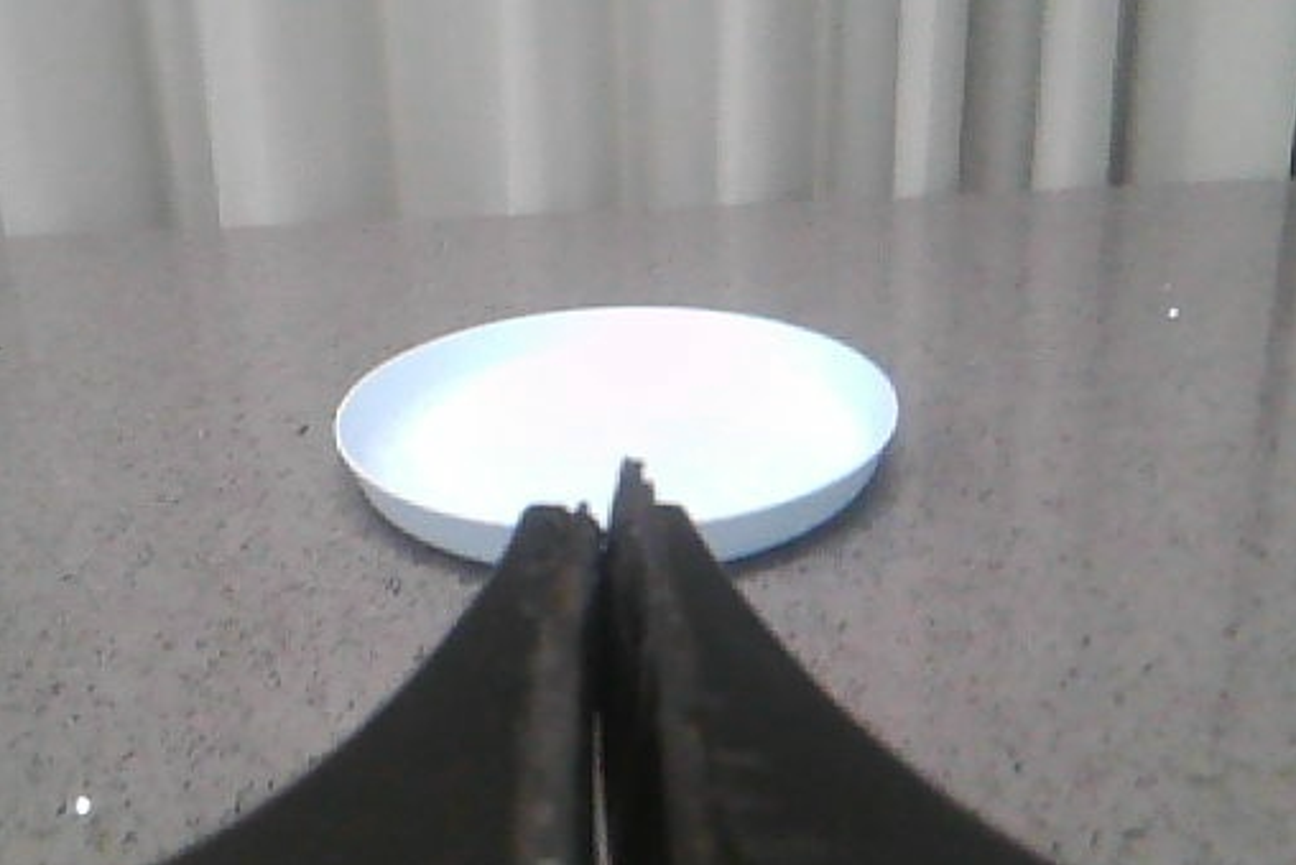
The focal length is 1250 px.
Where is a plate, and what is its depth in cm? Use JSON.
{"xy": [756, 422], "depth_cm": 44.3}
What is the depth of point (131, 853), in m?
0.253
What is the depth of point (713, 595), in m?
0.100
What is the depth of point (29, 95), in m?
0.727
